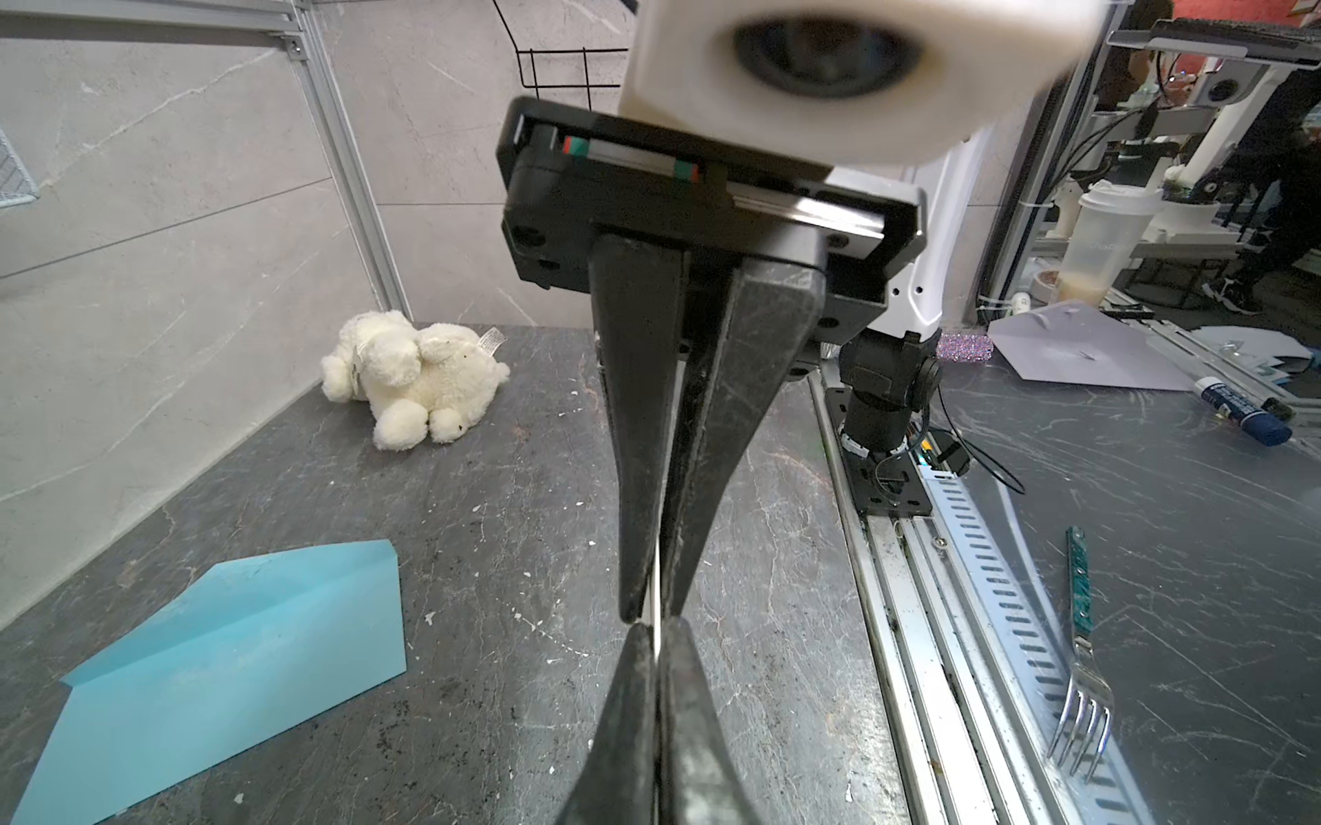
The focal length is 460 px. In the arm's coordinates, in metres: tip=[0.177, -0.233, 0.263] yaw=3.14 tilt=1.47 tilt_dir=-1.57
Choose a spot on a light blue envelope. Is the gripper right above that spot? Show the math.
Light blue envelope: at (282, 634)
Where the gripper would land: below the picture
Offset right in the picture ≈ -0.320 m
Offset up in the picture ≈ 0.167 m
Picture right, in the arm's axes = (cos(yaw), sin(yaw)) = (cos(3.14), sin(3.14)) = (-1.000, 0.002)
Picture up, in the arm's axes = (-sin(yaw), cos(yaw)) = (-0.002, -1.000)
Move = offset right × picture right + offset up × picture up = -0.320 × (-1.000, 0.002) + 0.167 × (-0.002, -1.000) = (0.320, -0.168) m
Goal = tip + move = (0.177, -0.233) + (0.320, -0.168) = (0.497, -0.401) m
Distance to move = √(0.320² + (-0.168)²) = 0.361 m
Lined up (within 0.02 m)? 0.361 ≥ 0.02, so no
